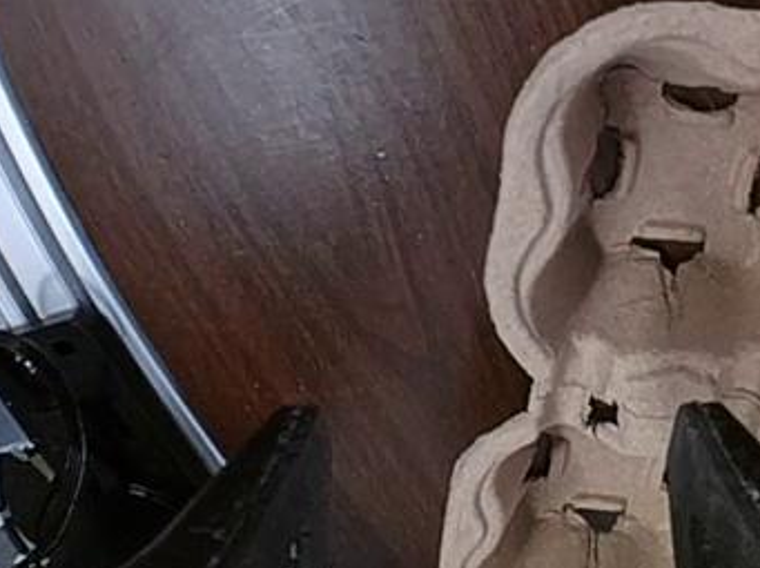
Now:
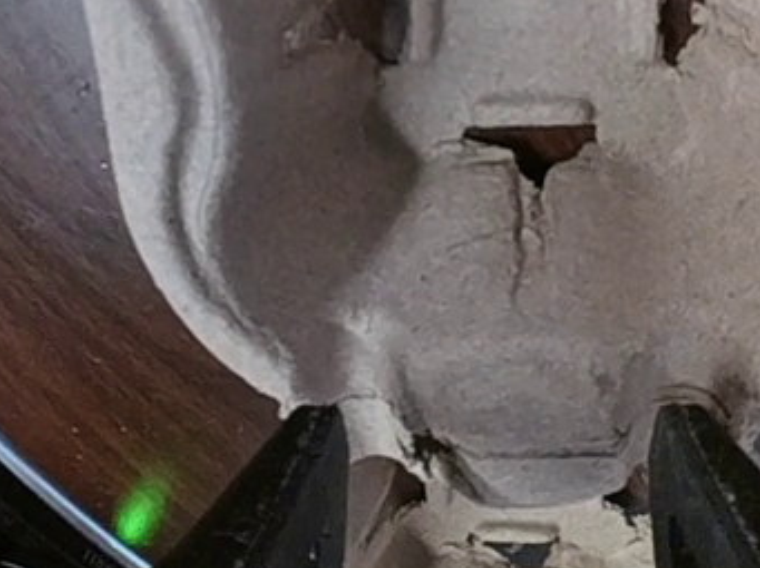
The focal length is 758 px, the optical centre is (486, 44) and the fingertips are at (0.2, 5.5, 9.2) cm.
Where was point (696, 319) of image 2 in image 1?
[755, 350]
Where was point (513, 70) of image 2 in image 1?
[667, 208]
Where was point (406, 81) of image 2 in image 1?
[606, 208]
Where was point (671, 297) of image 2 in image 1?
[744, 338]
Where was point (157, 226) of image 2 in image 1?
[510, 280]
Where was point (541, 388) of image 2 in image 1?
[683, 379]
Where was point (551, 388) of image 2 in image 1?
[687, 379]
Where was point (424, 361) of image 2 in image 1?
[623, 361]
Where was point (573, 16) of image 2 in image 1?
[705, 183]
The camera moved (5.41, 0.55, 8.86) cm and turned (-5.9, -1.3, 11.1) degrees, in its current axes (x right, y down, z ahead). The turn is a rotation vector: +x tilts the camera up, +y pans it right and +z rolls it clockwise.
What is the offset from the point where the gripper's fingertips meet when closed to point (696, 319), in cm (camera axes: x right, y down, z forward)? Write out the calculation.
Same point in image 1: (755, 350)
Lens distortion: too large to triangulate
Estimated depth ≈ 9.2 cm
Right of the camera ≈ 2.7 cm
Down from the camera ≈ 3.6 cm
From the fingertips = (right, down, depth) - fingertips = (2.7, 3.6, 9.2) - (0.2, 5.5, 9.2) = (2.5, -1.9, 0.0) cm
Would closing now pinch that exact spot? maybe
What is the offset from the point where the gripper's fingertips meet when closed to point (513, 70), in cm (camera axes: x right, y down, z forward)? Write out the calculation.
Same point in image 1: (667, 208)
Lens distortion: small
With the camera's turn undone = (667, 208) rotated by (5.9, 1.3, -11.1) degrees = (703, 90)
Parallax in x = 703 - 513 = 190 px
Pixels from centre = 703 - 486 = 217 px
Depth = (focal length * move right - pixels from centre * move ahead) / parallax = (758 * 5.41 - 217 * 8.86) / 190 = (4100.78 - 1922.62) / 190 = 2178.16 / 190 = 11.5 cm
Right of the camera = (x - centre x) * depth / focal length = (513 - 486) * 11.5 / 758 = 0.4 cm
Down from the camera = (y - centre y) * depth / focal length = (70 - 44) * 11.5 / 758 = 0.4 cm
From the fingertips = (right, down, depth) - fingertips = (0.4, 0.4, 11.5) - (0.2, 5.5, 9.2) = (0.2, -5.1, 2.3) cm
Would closing now pinch that exact spot? no
